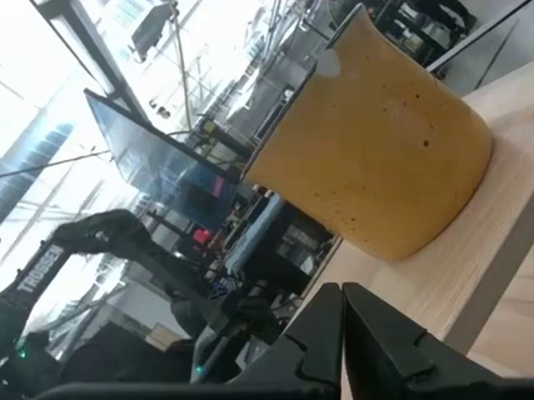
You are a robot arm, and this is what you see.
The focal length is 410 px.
The yellow mug at (x=380, y=150) wider than 0.2 meters?
[1] Yes
[2] No
2
which way should the yellow mug at (x=380, y=150) move sideways to be horizontally centered in the image? pick one please.
[1] right
[2] left
2
